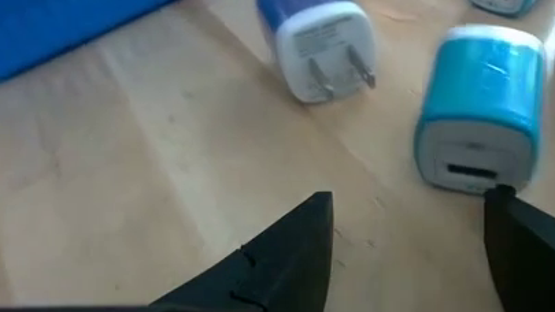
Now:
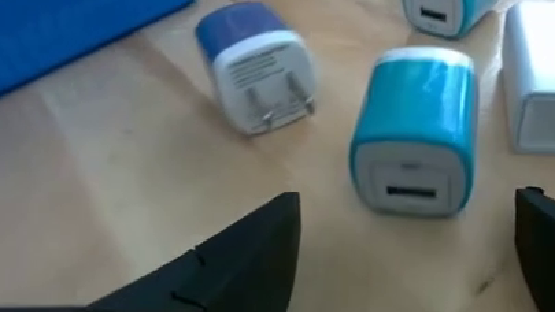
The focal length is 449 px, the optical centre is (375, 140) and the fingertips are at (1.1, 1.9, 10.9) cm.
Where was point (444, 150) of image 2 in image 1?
[512, 133]
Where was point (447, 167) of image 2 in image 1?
[512, 149]
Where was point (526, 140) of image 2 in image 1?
out of view
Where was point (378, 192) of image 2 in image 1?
[439, 169]
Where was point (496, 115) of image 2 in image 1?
out of view
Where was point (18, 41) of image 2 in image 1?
[75, 3]
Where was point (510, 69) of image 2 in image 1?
out of view
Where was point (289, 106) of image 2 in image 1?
[349, 78]
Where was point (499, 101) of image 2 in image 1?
out of view
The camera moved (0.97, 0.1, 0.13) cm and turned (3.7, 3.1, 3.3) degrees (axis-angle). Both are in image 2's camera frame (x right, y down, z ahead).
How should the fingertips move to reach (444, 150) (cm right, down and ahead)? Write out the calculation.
In image 1: (512, 133)
Lens distortion: small
With the camera's turn undone = (512, 133) rotated by (-3.7, -3.1, -3.3) degrees = (486, 155)
Parallax in x = 486 - 444 = 42 px
Pixels from centre = 486 - 375 = 111 px
Depth = (focal length × move right - pixels from centre × move ahead) / parallax = (449 × 0.97 - 111 × 0.13) / 42 = (435.53 - 14.43) / 42 = 421.1 / 42 = 10.0 cm
Right of the camera = (x - centre x) × depth / focal length = (444 - 375) × 10.0 / 449 = 1.5 cm
Down from the camera = (y - centre y) × depth / focal length = (150 - 140) × 10.0 / 449 = 0.2 cm
From the fingertips = (right, down, depth) - fingertips = (1.5, 0.2, 10.0) - (1.1, 1.9, 10.9) = (0.4, -1.7, -0.9) cm
Between the fingers? no
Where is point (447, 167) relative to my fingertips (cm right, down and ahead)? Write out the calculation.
In image 1: (512, 149)
Lens distortion: small
With the camera's turn undone = (512, 149) rotated by (-3.7, -3.1, -3.3) degrees = (487, 171)
Parallax in x = 487 - 447 = 40 px
Pixels from centre = 487 - 375 = 112 px
Depth = (focal length × move right - pixels from centre × move ahead) / parallax = (449 × 0.97 - 112 × 0.13) / 40 = (435.53 - 14.56) / 40 = 420.97 / 40 = 10.5 cm
Right of the camera = (x - centre x) × depth / focal length = (447 - 375) × 10.5 / 449 = 1.7 cm
Down from the camera = (y - centre y) × depth / focal length = (167 - 140) × 10.5 / 449 = 0.6 cm
From the fingertips = (right, down, depth) - fingertips = (1.7, 0.6, 10.5) - (1.1, 1.9, 10.9) = (0.6, -1.3, -0.4) cm
Between the fingers? maybe
